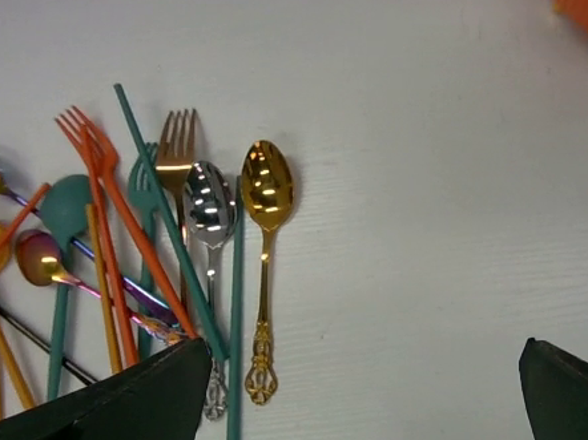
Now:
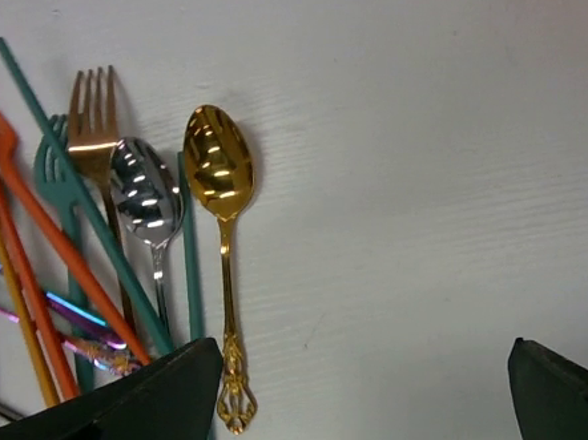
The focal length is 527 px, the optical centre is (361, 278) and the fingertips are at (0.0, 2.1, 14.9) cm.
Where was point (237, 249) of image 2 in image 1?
[275, 255]
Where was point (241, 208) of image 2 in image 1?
[281, 221]
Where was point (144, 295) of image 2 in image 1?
[198, 285]
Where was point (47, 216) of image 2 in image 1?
[132, 217]
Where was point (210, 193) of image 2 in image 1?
[259, 207]
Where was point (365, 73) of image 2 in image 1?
[387, 124]
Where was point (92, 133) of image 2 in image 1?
[174, 157]
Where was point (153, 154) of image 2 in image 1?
[219, 174]
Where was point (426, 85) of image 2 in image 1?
[435, 136]
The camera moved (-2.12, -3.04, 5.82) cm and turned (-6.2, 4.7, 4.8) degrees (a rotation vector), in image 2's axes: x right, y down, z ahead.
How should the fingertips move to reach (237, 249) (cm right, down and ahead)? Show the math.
Match in image 1: (275, 255)
Lens distortion: small
Without the rotation = (275, 255) rotated by (6.2, -4.7, -4.8) degrees = (225, 206)
Shift in y = 206 - 249 = -43 px
Pixels from centre = 206 - 278 = -72 px
Depth = (focal length * move down - pixels from centre * move ahead) / shift = (527 * (-3.04) - (-72) * 5.82) / (-43) = (-1602.08 - (-419.04)) / (-43) = -1183.04 / (-43) = 27.5 cm
Right of the camera = (x - centre x) * depth / focal length = (237 - 361) * 27.5 / 527 = -6.5 cm
Down from the camera = (y - centre y) * depth / focal length = (249 - 278) * 27.5 / 527 = -1.5 cm
Offset = (right, down, depth) - fingertips = (-6.5, -1.5, 27.5) - (0.0, 2.1, 14.9) = (-6.5, -3.6, 12.6) cm
Would closing now pinch that exact spot? no
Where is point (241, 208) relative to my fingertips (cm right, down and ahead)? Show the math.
Match in image 1: (281, 221)
Lens distortion: small
Without the rotation = (281, 221) rotated by (6.2, -4.7, -4.8) degrees = (227, 170)
Shift in y = 170 - 208 = -38 px
Pixels from centre = 170 - 278 = -108 px
Depth = (focal length * move down - pixels from centre * move ahead) / shift = (527 * (-3.04) - (-108) * 5.82) / (-38) = (-1602.08 - (-628.56)) / (-38) = -973.52 / (-38) = 25.6 cm
Right of the camera = (x - centre x) * depth / focal length = (241 - 361) * 25.6 / 527 = -5.8 cm
Down from the camera = (y - centre y) * depth / focal length = (208 - 278) * 25.6 / 527 = -3.4 cm
Offset = (right, down, depth) - fingertips = (-5.8, -3.4, 25.6) - (0.0, 2.1, 14.9) = (-5.8, -5.5, 10.7) cm
Would closing now pinch that exact spot? no
